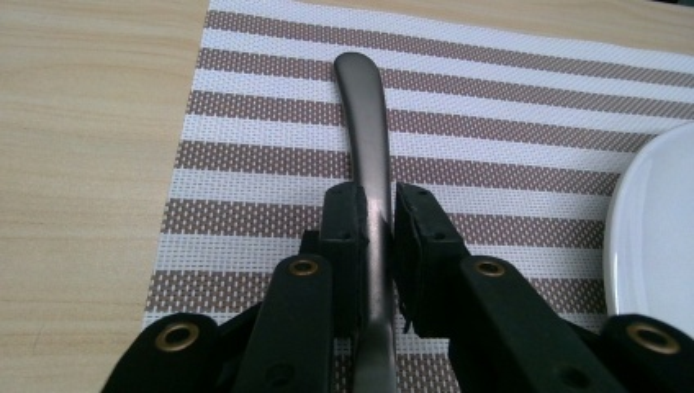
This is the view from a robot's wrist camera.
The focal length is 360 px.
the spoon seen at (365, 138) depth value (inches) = 4.4
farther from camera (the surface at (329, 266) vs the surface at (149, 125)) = surface at (149, 125)
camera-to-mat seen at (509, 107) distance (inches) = 6.1
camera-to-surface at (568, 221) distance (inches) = 5.2
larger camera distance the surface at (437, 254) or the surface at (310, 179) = surface at (310, 179)
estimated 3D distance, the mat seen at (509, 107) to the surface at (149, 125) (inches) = 5.7
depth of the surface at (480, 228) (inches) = 4.9
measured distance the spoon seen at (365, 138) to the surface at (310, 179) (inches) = 1.0
